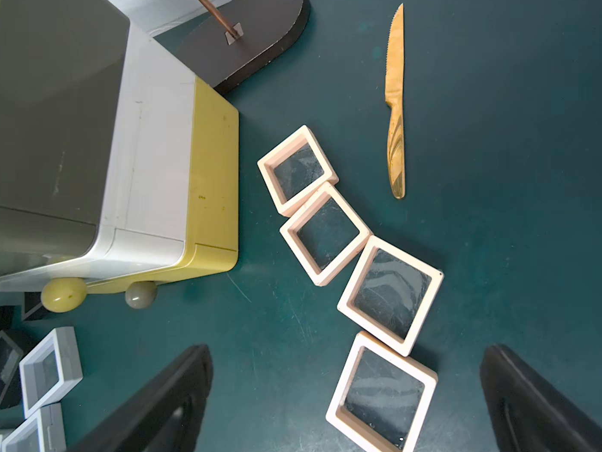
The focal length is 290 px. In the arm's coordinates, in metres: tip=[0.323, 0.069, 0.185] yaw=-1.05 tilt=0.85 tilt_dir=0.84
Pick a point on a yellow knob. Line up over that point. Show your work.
Yellow knob: at (66, 291)
Where the gripper would land: (409, 334)
Offset right in the image ≈ -0.268 m
Offset up in the image ≈ 0.028 m
Image right, in the arm's axes = (cos(yaw), sin(yaw)) = (cos(-1.05), sin(-1.05)) = (0.498, -0.867)
Image up, in the arm's axes = (-sin(yaw), cos(yaw)) = (0.867, 0.498)
Move = offset right × image right + offset up × image up = -0.268 × (0.498, -0.867) + 0.028 × (0.867, 0.498) = (-0.109, 0.246) m
Goal = tip + move = (0.323, 0.069) + (-0.109, 0.246) = (0.214, 0.315) m
Length of the move = √((-0.109)² + 0.246²) = 0.269 m
Lined up before moving (within 0.02 m)? 0.269 ≥ 0.02, so no
